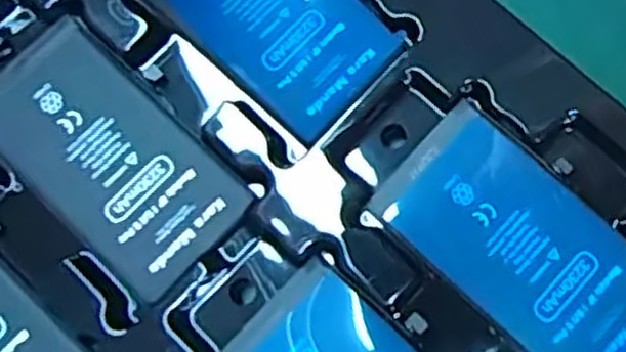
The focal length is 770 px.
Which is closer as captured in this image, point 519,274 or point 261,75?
point 519,274

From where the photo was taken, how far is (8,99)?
24.9 centimetres

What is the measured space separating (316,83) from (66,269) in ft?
0.286

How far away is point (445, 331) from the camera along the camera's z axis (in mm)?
215

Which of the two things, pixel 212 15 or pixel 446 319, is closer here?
pixel 446 319

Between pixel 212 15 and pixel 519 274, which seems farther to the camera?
pixel 212 15

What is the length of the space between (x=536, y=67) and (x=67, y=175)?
0.143 metres

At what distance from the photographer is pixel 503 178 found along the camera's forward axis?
0.723 ft

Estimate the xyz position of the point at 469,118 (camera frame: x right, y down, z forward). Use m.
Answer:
(0.047, -0.017, 0.225)

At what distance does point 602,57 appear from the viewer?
23.8 centimetres

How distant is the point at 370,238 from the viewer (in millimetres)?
222

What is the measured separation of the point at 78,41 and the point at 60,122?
26mm

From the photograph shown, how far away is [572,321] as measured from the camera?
20.9cm

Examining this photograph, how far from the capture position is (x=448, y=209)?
0.726ft

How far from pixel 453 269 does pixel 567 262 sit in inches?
1.27

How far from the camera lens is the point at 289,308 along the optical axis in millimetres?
223

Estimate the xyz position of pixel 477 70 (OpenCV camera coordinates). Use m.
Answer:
(0.050, -0.032, 0.227)

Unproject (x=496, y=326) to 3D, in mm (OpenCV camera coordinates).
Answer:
(51, 42, 212)

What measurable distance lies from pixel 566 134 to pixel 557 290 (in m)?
0.046

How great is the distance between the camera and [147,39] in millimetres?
242

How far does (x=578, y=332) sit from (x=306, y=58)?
0.113m
